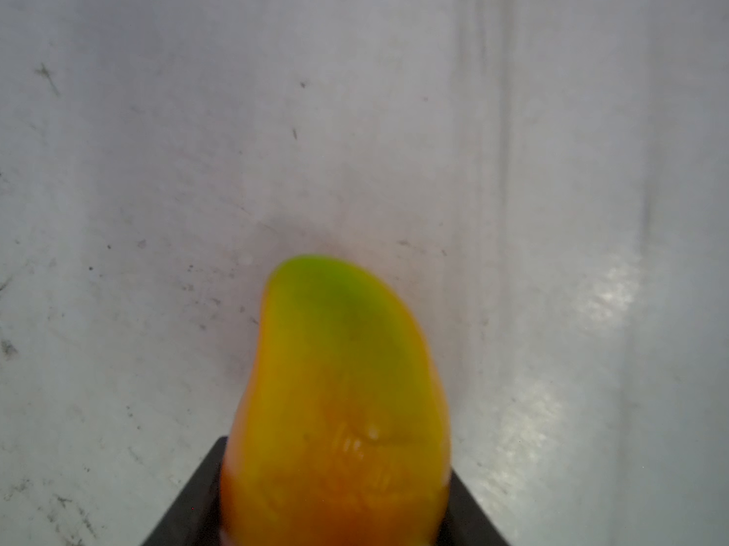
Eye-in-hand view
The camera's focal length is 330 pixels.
Operator: For this image, is point (146,106) less than 0.04 meters away from the camera?
Robot: Nope
Operator: Camera distance of point (371,15) (meters)?
Robot: 0.085 meters
Operator: How far does point (85,537) lie from the point of view of this shot (meters)?
Robot: 0.131 meters
Operator: does the camera sit more than 0.05 meters from point (522,398)
Robot: Yep
Operator: Give me the depth of point (330,151). In meters, please.
Robot: 0.092 meters
